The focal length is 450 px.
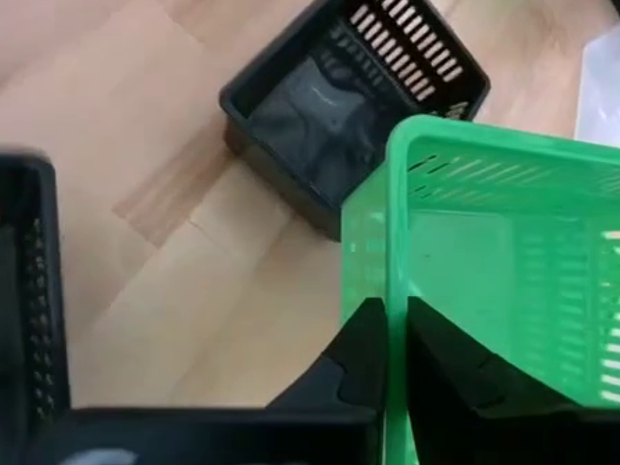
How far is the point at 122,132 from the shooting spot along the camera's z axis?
22.3cm

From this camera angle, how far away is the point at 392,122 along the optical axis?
11.95 inches

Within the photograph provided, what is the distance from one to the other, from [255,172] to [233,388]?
11.3 cm

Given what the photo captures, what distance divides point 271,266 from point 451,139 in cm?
15.5

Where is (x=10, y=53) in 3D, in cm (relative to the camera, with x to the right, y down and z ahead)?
(-13.0, -7.8, 20.8)

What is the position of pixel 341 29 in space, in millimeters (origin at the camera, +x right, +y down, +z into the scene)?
(21, -131, 292)

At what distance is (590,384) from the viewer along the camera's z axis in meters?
0.169

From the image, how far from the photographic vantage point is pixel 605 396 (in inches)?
6.53

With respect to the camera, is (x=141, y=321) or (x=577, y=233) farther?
(x=141, y=321)

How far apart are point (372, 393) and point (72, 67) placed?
22.0 centimetres

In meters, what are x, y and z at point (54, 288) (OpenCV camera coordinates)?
(-0.083, 0.018, 0.153)

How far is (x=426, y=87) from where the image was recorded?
302 mm

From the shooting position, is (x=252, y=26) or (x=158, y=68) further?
(x=252, y=26)

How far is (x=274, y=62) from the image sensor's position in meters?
0.220

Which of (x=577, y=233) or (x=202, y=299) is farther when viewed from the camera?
(x=202, y=299)

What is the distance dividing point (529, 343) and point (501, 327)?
0.045 feet

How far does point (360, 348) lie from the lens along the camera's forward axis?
0.076 metres

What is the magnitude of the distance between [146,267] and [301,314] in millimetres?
83

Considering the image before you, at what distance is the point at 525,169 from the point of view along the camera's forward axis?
127mm

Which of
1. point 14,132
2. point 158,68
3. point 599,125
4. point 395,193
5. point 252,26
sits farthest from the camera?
point 599,125

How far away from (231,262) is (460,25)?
276mm

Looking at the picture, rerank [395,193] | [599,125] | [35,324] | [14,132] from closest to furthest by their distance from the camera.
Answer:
[395,193] < [35,324] < [14,132] < [599,125]

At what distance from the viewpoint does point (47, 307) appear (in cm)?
15.3
